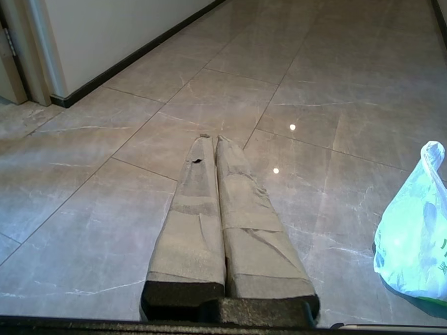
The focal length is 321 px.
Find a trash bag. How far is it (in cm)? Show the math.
Position in the image: (435, 241)
Edges: (436, 141), (436, 302)
Apparent size = 302 - 141 = 161 px
Real size ≈ 36.4 cm
Distance from the camera = focal length * real size / apparent size = 321 * 36.4 / 161 = 72.6 cm
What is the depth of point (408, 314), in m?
0.748
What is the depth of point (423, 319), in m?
0.735
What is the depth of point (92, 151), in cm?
117.8
